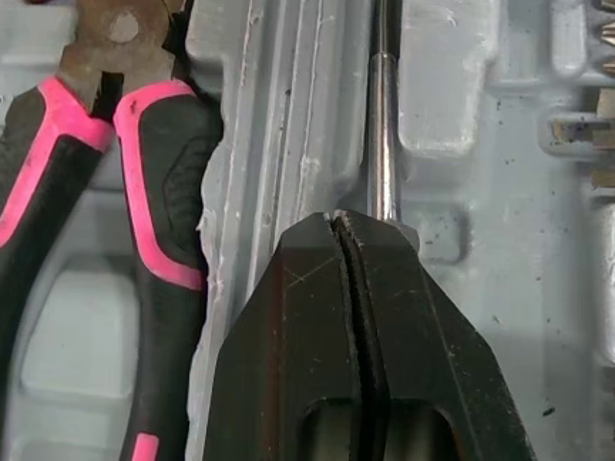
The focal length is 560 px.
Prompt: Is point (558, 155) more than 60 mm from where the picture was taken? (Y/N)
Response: Y.

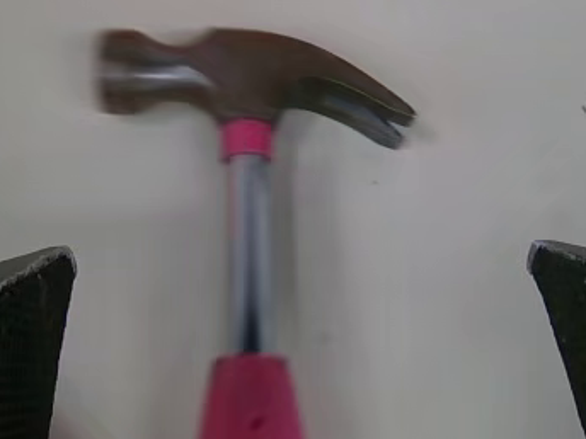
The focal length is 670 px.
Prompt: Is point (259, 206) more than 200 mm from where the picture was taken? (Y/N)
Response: N.

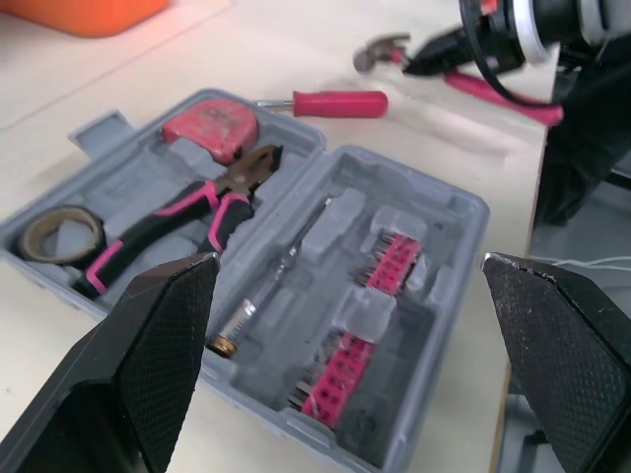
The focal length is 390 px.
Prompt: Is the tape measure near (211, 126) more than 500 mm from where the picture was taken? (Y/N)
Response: N.

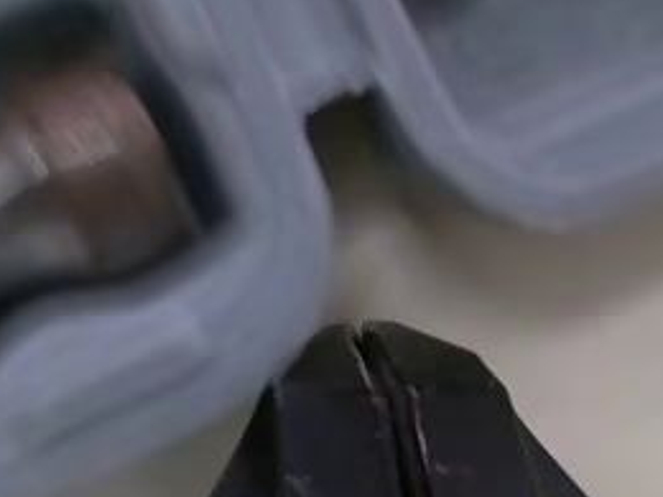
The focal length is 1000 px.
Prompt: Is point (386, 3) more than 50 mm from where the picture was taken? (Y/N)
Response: Y.

